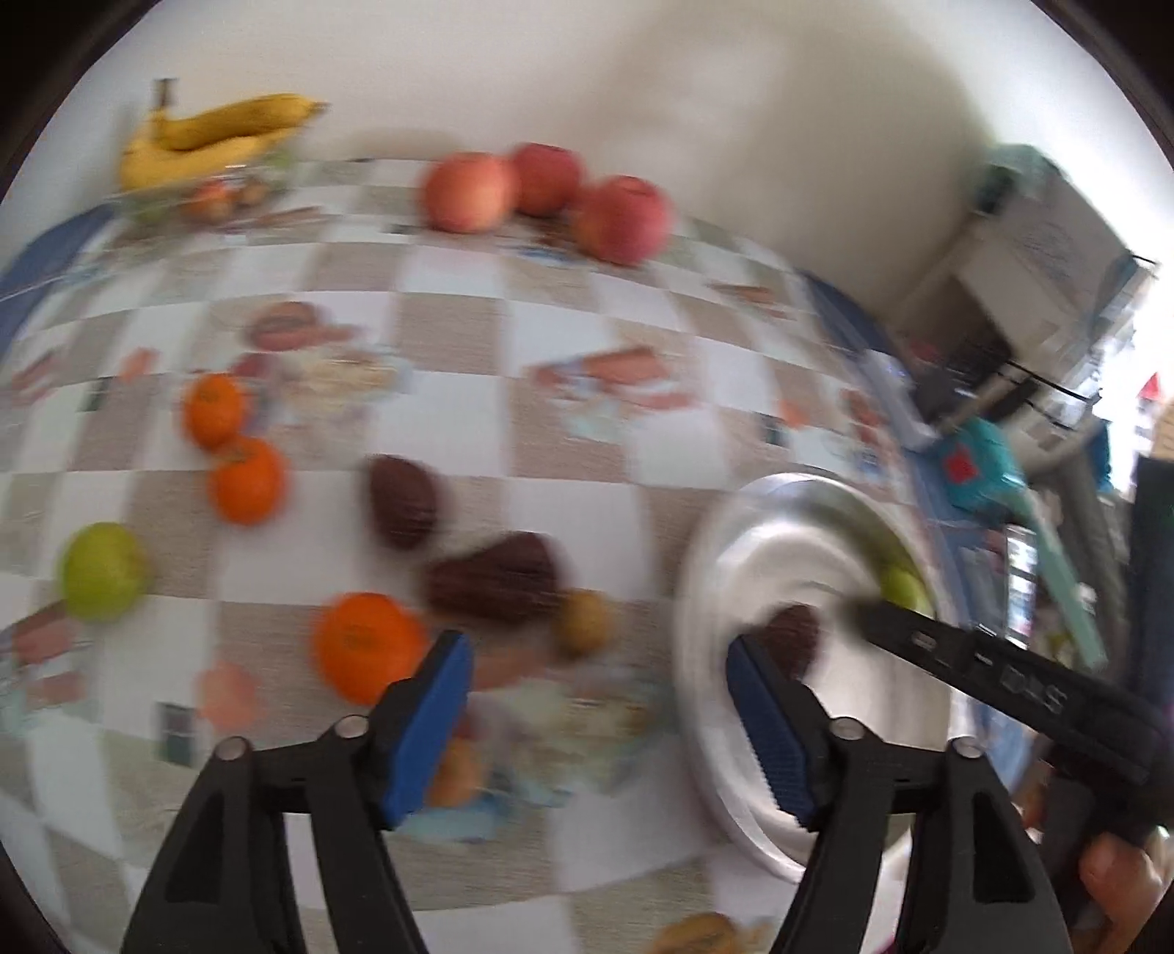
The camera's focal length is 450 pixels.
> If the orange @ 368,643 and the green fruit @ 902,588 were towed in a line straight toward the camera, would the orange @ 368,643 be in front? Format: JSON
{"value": "yes"}
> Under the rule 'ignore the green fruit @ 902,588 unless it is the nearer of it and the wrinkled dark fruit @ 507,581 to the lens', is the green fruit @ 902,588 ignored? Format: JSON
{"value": "yes"}
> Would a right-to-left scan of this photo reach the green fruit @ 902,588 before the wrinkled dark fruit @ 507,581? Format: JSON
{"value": "yes"}
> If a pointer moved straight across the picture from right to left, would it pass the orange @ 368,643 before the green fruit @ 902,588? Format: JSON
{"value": "no"}
